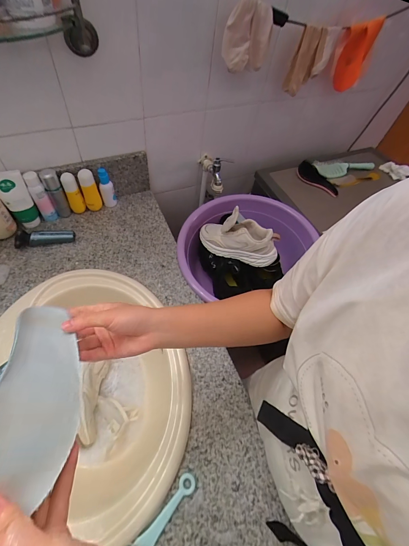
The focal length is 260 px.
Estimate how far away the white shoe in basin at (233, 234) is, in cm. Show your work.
Opposite edges: (206, 223), (269, 265)
Physical span across the line of sight ≈ 22.7 cm
Span in pixels = sqrt((269 - 206)^2 + (265 - 223)^2) = 76 px
Distance from the camera = focal length * physical span / span in pixels = 260 * 22.7 / 76 = 77.7 cm
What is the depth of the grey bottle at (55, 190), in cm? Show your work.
Opposite edges: (45, 169), (67, 217)
Physical span across the line of sight ≈ 16.3 cm
Span in pixels = sqrt((67 - 45)^2 + (217 - 169)^2) = 53 px
Distance from the camera = focal length * physical span / span in pixels = 260 * 16.3 / 53 = 80.0 cm
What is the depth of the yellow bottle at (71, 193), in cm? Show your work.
Opposite edges: (65, 172), (81, 214)
Physical span across the line of sight ≈ 13.9 cm
Span in pixels = sqrt((81 - 65)^2 + (214 - 172)^2) = 45 px
Distance from the camera = focal length * physical span / span in pixels = 260 * 13.9 / 45 = 80.3 cm
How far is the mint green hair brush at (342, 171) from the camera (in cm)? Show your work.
Opposite edges: (314, 166), (375, 165)
Physical span across the line of sight ≈ 23.7 cm
Span in pixels = sqrt((375 - 314)^2 + (166 - 165)^2) = 61 px
Distance from the camera = focal length * physical span / span in pixels = 260 * 23.7 / 61 = 101.0 cm
